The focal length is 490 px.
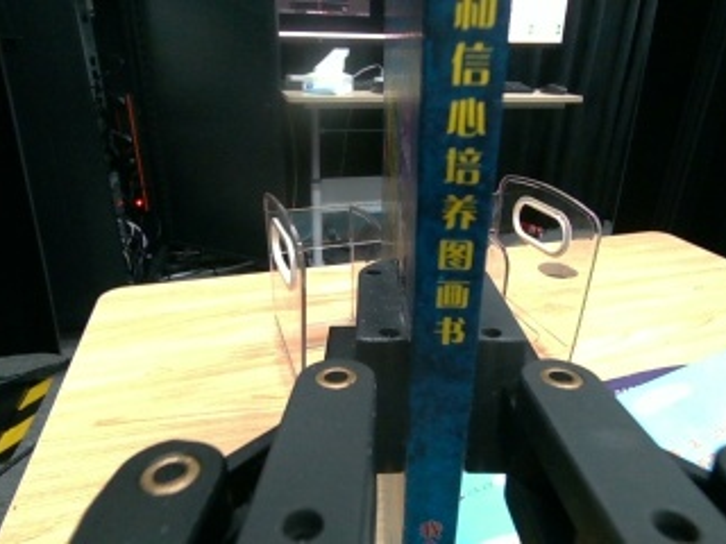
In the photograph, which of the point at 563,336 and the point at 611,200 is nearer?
the point at 563,336

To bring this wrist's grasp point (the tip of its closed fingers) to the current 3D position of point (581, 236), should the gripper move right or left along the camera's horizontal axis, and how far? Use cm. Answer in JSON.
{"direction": "right", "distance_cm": 16.6}

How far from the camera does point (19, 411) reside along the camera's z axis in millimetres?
1272

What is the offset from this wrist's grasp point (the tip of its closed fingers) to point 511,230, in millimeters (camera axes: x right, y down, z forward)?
(135, -48, 370)

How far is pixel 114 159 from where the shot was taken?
5.928 feet

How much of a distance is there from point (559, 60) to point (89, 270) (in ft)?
7.184

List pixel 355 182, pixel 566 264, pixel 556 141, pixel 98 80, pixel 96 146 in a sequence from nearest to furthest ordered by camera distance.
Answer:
pixel 566 264 < pixel 96 146 < pixel 98 80 < pixel 355 182 < pixel 556 141

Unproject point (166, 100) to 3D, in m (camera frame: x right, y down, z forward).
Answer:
(-0.725, -0.634, 1.821)

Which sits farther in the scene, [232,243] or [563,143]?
[563,143]

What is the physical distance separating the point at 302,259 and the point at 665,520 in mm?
287

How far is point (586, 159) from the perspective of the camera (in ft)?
8.526

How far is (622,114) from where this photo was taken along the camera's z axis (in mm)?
2539

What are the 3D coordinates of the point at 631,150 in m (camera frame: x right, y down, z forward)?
(0.830, -0.375, 1.497)

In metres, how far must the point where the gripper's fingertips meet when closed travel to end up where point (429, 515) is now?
0.046

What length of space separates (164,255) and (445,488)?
2.090 meters

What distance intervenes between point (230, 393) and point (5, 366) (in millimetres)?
1363

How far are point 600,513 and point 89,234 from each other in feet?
5.282

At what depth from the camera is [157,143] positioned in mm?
1899

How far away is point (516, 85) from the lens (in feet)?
5.923

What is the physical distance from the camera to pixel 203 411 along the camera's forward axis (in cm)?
38.5

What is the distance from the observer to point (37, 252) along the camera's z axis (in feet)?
4.115

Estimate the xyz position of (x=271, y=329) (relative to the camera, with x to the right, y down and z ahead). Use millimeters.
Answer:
(-92, 58, 495)

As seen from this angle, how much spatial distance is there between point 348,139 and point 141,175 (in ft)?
2.721

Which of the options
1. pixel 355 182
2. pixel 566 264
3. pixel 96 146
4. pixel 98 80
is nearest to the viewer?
pixel 566 264

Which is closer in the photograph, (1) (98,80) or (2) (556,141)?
(1) (98,80)

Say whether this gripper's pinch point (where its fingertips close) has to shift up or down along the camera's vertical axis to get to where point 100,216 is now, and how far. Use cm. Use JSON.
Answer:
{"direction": "up", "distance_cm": 16.7}

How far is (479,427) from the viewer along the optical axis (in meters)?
0.083
